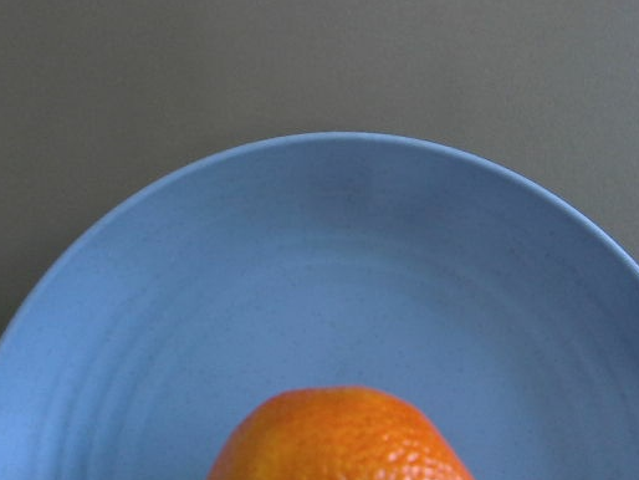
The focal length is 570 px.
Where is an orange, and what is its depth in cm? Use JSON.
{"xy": [337, 445], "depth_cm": 12.3}
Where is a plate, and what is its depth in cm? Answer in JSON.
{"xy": [403, 267], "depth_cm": 19.7}
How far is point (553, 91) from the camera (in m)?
0.210
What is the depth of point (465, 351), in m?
0.195
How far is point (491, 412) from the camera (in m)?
0.192
